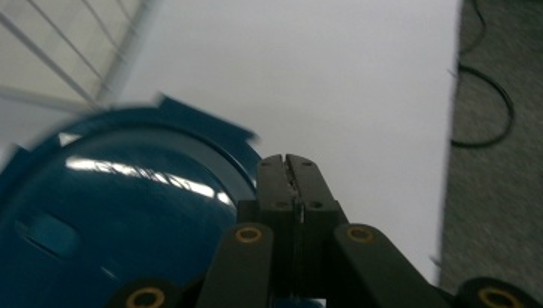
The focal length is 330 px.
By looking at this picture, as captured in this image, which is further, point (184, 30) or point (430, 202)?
point (184, 30)

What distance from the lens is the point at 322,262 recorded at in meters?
0.079

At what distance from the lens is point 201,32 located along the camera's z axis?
25.2 centimetres

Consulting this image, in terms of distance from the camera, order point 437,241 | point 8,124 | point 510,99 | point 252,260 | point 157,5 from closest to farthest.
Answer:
point 252,260 → point 437,241 → point 8,124 → point 157,5 → point 510,99

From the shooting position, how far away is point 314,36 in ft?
0.815

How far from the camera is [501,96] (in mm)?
954

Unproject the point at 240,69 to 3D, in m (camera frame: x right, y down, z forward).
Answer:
(-0.023, -0.062, 0.240)

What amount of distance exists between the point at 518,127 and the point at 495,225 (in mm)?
287

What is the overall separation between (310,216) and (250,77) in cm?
17.5

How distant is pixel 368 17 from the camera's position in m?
0.254

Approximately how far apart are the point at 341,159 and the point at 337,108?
0.037m

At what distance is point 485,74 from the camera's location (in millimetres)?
973

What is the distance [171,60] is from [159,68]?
0.42 inches

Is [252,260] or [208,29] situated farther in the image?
[208,29]

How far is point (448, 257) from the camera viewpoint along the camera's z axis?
2.656ft

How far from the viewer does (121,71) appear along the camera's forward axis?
0.787ft

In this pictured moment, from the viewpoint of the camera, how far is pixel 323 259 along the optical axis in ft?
0.258

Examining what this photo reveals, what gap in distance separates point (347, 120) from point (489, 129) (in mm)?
884

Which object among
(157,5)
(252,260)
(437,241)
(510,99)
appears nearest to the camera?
(252,260)

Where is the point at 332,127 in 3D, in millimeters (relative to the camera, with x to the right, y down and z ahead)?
(41, -18, 223)

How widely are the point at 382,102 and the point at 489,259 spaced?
0.795 m

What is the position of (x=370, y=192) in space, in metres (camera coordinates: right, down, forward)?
(0.062, 0.024, 0.208)

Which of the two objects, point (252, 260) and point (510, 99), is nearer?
point (252, 260)
